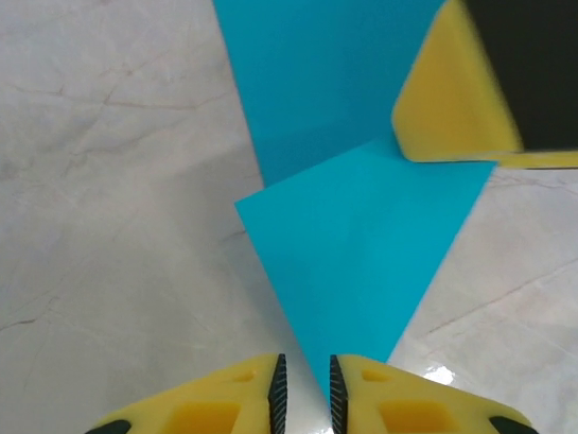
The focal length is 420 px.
If the hand keeps moving straight where it points, how far until the fingertips are level with the blue paper seen at 323,36?
Options: 6 centimetres | 12 centimetres
12 centimetres
In the wrist-mounted camera's picture, how far above or below the tool's aim does the blue paper seen at 323,36 appear?
Options: 6 centimetres up | 6 centimetres down
6 centimetres up
